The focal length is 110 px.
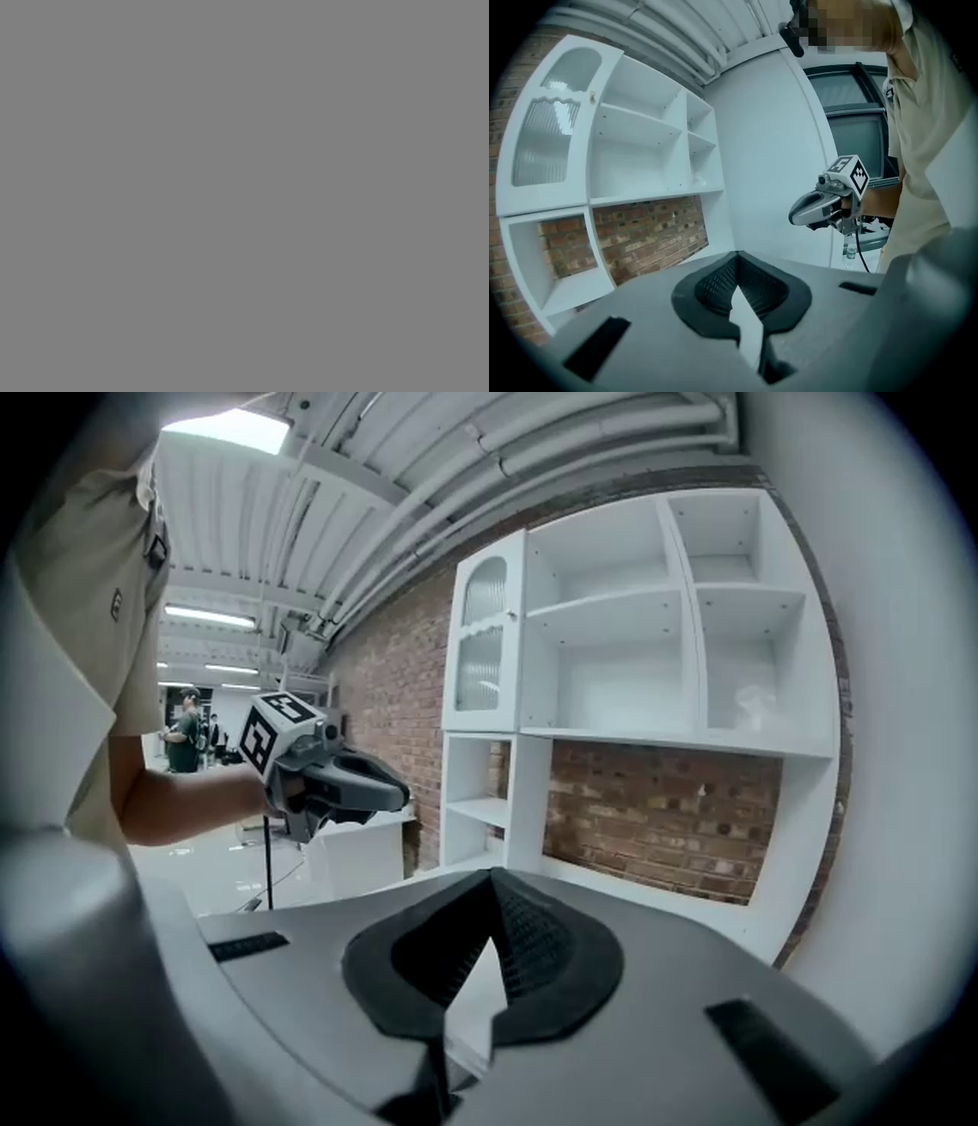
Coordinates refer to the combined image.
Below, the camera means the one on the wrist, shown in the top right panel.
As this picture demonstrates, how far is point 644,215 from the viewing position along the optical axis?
587 mm

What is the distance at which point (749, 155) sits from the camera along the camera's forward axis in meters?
1.01

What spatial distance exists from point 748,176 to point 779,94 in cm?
84.5

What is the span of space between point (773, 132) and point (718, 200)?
730 millimetres

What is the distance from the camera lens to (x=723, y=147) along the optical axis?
1.12 meters

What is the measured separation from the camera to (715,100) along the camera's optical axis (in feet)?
3.73

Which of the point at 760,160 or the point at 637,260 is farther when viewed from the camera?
the point at 760,160

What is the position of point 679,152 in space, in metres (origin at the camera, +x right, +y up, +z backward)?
(-0.291, 0.219, -0.547)

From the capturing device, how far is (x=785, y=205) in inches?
35.52

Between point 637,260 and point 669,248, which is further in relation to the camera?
point 669,248

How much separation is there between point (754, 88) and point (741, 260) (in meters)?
1.42

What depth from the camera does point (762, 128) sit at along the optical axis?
3.070 ft

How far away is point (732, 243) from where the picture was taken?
0.82 m

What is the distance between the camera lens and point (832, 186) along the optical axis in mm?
201

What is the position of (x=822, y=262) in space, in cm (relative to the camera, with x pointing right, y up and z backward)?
(76.9, -59.3, -77.4)

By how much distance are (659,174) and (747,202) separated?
2.415ft

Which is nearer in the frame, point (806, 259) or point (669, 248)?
point (669, 248)
